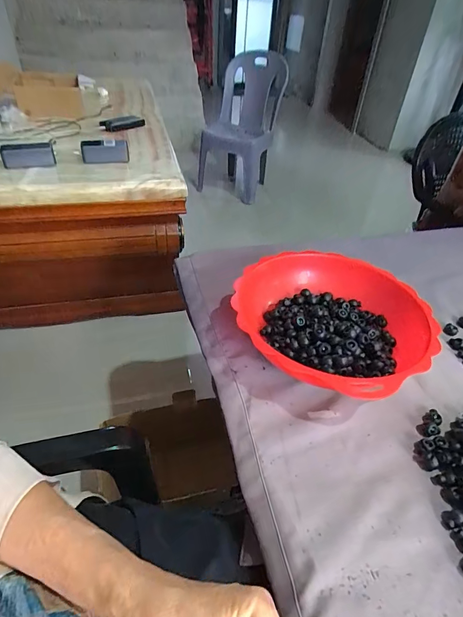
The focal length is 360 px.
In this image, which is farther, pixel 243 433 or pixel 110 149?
pixel 110 149

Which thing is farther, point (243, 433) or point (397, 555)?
point (243, 433)

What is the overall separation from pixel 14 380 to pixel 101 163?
0.818 meters

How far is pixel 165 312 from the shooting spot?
4.511ft

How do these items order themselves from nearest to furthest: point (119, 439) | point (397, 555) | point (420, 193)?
1. point (397, 555)
2. point (119, 439)
3. point (420, 193)

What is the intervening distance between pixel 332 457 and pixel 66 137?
1.451 metres

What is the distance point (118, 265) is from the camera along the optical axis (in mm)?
1180

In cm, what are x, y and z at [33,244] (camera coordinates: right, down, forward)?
(-58.3, -18.8, 107.3)

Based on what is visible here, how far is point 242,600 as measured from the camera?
0.706ft

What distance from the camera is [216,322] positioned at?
1.702 ft

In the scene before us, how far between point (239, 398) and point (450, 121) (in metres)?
1.061

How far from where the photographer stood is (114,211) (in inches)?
41.39

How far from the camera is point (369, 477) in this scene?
360 millimetres

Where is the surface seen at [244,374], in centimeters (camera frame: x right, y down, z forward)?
(1.6, 8.1, 44.6)

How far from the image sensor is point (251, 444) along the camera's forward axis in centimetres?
38.3

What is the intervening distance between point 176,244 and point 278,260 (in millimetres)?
697

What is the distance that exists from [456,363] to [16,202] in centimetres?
106.5

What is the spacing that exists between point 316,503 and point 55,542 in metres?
0.216

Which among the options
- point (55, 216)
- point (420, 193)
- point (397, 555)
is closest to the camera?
point (397, 555)

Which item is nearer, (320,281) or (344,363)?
(344,363)

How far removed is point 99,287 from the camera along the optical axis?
124.1cm

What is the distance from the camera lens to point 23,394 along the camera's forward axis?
1.322 meters

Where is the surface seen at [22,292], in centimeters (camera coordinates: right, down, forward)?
(-67.8, -5.1, 118.4)
